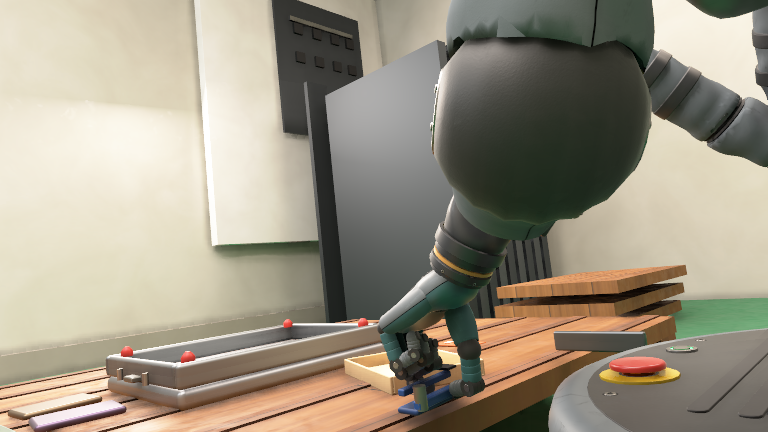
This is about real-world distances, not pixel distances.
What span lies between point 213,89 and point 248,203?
2.282 ft

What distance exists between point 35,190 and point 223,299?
1084mm

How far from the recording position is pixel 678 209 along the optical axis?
8.618 feet

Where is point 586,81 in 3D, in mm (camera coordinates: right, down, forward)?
(65, -43, 167)

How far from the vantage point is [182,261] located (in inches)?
113.04

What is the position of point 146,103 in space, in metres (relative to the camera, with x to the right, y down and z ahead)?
(-1.301, -0.616, 2.862)

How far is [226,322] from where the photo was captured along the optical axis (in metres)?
2.944

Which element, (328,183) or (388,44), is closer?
(328,183)

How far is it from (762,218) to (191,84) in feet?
9.966

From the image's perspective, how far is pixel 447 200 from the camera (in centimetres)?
240.6

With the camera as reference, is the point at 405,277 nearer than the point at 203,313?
Yes

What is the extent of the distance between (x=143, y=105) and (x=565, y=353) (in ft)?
9.011

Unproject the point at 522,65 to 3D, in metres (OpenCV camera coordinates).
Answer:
(0.045, -0.049, 0.170)

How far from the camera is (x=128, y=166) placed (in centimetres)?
274.6

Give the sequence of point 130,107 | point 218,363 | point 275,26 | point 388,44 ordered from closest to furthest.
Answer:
1. point 218,363
2. point 130,107
3. point 275,26
4. point 388,44

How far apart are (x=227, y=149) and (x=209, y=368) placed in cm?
256.2

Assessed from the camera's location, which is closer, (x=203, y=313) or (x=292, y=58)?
(x=203, y=313)

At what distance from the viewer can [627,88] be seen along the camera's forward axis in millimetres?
172

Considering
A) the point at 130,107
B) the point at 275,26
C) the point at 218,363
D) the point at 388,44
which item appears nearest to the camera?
the point at 218,363

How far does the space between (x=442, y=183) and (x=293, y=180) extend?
127.0 cm

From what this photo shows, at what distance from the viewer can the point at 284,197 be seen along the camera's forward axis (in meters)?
3.295

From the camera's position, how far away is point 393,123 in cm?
265.1

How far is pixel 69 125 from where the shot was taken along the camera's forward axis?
2578 mm
